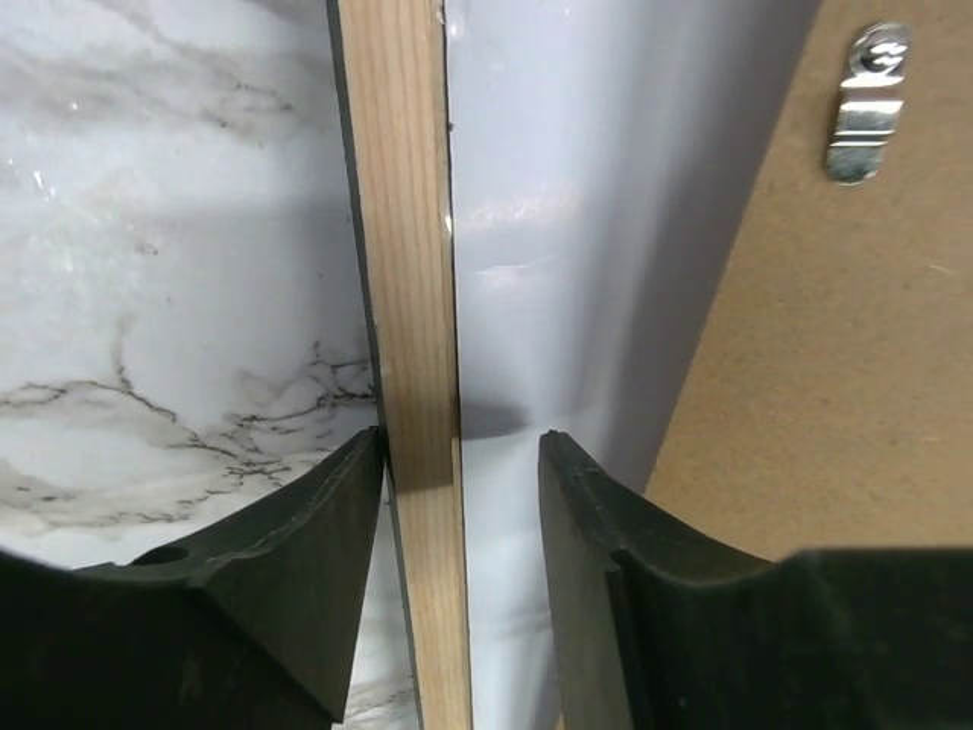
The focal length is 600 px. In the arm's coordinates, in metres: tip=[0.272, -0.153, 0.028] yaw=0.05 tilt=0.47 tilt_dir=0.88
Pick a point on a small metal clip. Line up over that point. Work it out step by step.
Small metal clip: pixel (870, 110)
Spot straight below the gripper: (465, 447)
Gap right in the image ≈ 0.078 m
Gap up in the image ≈ 0.077 m
Image right, in the arm's axes = (cos(yaw), sin(yaw)) = (cos(0.05), sin(0.05)) = (0.999, 0.050)
Image up, in the arm's axes = (-sin(yaw), cos(yaw)) = (-0.050, 0.999)
Move = gap right × image right + gap up × image up = 0.078 × (0.999, 0.050) + 0.077 × (-0.050, 0.999) = (0.074, 0.081) m
Target = tip + move = (0.272, -0.153) + (0.074, 0.081) = (0.346, -0.072) m
Distance to move = √(0.074² + 0.081²) = 0.110 m
Already lined up (within 0.02 m)? 0.110 ≥ 0.02, so no
